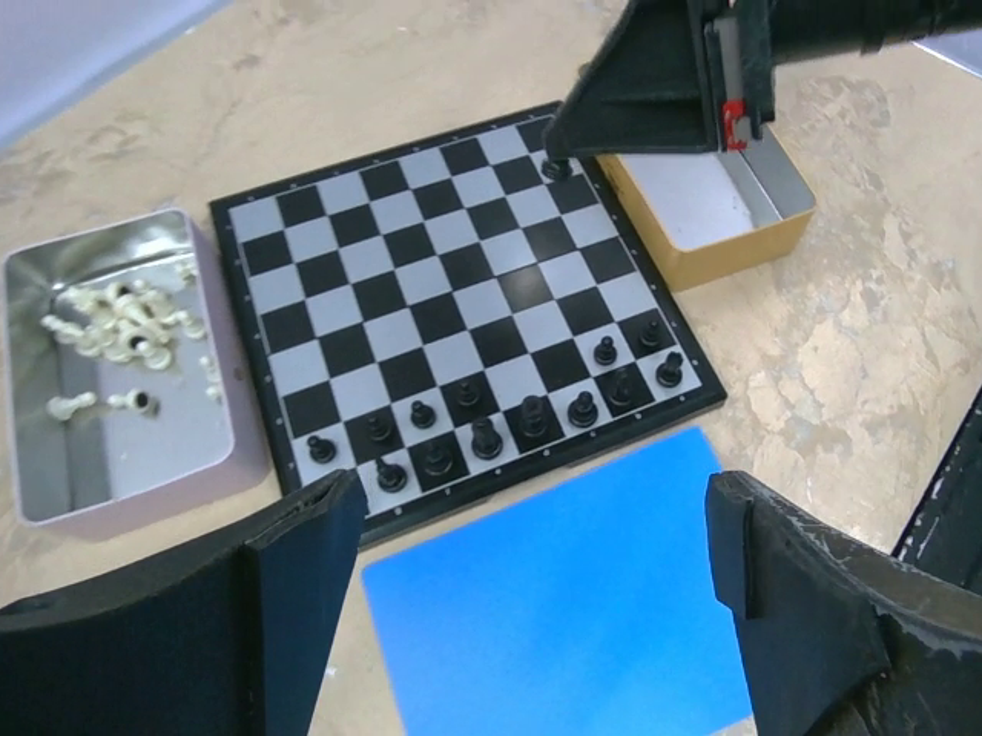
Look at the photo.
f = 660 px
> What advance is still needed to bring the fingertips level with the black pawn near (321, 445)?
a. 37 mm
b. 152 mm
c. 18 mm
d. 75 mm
b.
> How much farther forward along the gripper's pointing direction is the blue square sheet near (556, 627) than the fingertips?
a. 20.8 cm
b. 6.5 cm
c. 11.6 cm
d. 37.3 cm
b.
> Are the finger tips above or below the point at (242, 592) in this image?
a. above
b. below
a.
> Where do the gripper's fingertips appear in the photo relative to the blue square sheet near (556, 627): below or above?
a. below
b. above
b.
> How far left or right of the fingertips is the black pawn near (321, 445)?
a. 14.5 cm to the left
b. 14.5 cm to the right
a.
